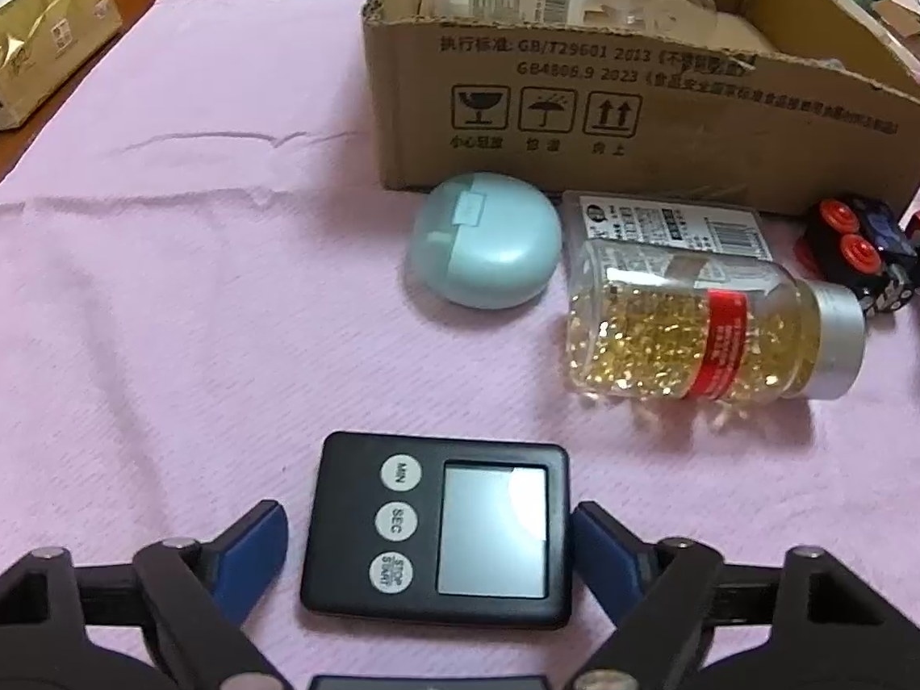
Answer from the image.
Measured across, the teal case comes to 5.0 cm.
Between the flat labelled plastic box at [671, 227] and the teal case at [483, 240], the distance is 7.8 cm.
The real-world distance between the silver cap at [837, 341] and the black digital timer at [437, 532] is approximately 13.0 cm.
